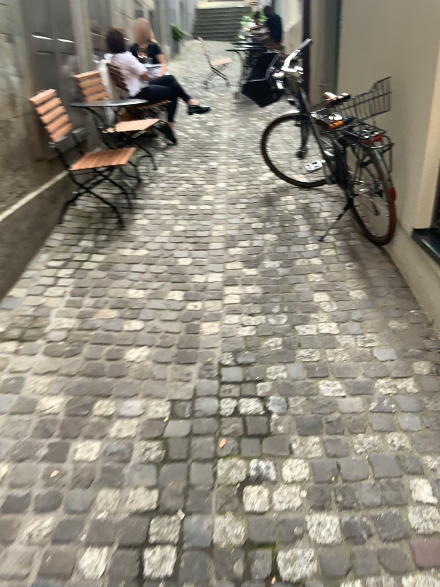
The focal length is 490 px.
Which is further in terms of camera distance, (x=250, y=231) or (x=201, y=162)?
(x=201, y=162)

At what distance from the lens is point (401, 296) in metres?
2.59

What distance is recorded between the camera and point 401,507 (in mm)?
1528

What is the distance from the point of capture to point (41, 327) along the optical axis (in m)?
2.45

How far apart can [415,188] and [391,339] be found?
0.79 m

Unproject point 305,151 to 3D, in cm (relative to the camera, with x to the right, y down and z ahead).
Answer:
(67, -106, 383)

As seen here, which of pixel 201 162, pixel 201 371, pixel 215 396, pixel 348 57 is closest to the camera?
pixel 215 396

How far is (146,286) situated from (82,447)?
1.19 meters

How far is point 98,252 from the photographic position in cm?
319

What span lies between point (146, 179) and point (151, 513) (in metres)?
3.45

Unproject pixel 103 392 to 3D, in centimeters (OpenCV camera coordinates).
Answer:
(-49, 44, 206)

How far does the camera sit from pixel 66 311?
2.58 m

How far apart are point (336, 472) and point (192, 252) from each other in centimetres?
186

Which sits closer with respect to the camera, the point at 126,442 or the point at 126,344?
the point at 126,442

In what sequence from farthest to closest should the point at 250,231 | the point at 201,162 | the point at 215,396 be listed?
the point at 201,162, the point at 250,231, the point at 215,396

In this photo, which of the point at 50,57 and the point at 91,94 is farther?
the point at 91,94

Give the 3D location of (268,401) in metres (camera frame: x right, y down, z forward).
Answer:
(0.20, 0.46, 1.99)

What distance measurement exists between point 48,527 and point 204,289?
5.05 ft

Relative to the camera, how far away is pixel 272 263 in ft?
9.94

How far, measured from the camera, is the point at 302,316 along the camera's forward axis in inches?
98.1

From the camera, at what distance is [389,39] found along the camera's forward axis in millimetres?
2816

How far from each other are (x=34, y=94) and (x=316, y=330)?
2.40m

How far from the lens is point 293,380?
2.08 metres
